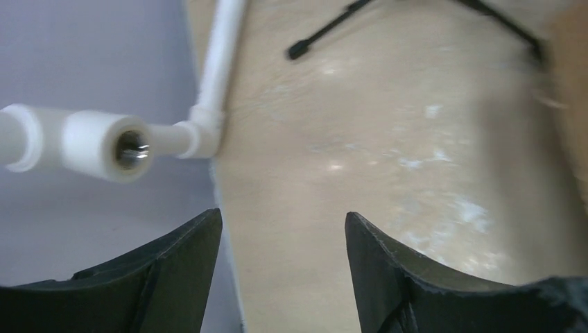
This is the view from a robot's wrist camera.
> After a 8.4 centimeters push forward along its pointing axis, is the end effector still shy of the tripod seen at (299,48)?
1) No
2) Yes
2) Yes
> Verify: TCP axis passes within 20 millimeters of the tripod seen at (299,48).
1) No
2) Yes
2) Yes
